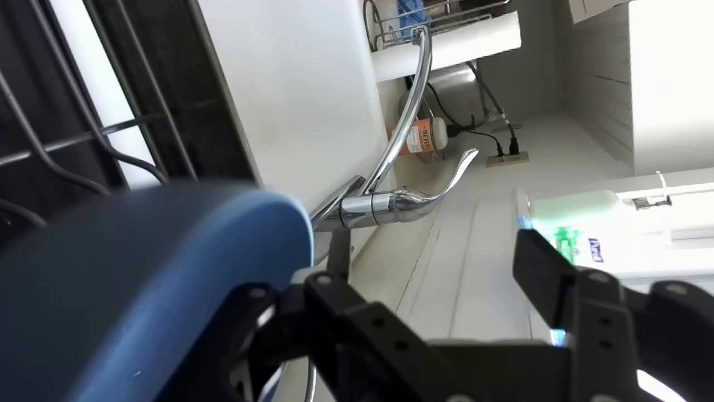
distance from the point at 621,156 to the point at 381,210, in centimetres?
65.5 cm.
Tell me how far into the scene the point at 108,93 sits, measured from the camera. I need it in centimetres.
21.4 cm.
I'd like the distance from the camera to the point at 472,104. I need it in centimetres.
113.9 cm.
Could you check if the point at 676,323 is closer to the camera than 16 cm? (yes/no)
Yes.
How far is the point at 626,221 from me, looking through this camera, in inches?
24.6 in.
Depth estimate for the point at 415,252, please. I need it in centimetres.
73.1 cm.
